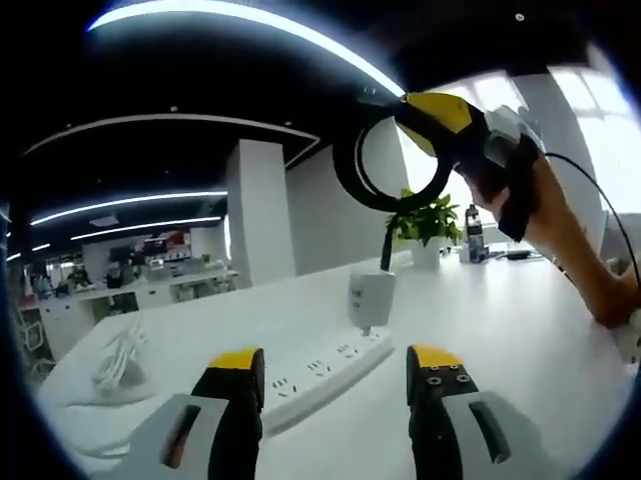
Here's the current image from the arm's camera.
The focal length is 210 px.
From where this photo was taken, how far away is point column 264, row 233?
Maybe 286.4 centimetres.

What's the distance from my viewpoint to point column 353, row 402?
The camera is 17.3 centimetres from point column 353, row 402.

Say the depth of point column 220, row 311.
Looks like 56.9 centimetres.

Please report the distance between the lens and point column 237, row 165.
Estimated at 266.4 centimetres.

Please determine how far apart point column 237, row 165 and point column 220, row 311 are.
About 271.7 centimetres, straight-line.

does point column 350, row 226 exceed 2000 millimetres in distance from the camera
Yes.

